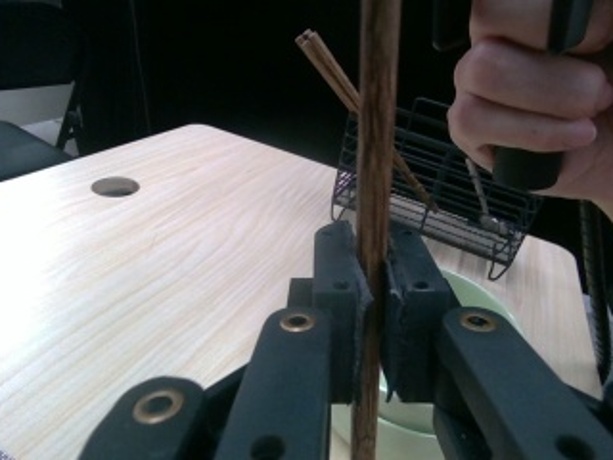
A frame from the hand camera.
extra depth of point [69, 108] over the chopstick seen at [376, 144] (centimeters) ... 97
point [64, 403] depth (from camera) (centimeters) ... 25
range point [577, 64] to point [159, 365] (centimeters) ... 28
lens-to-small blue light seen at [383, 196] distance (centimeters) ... not in view
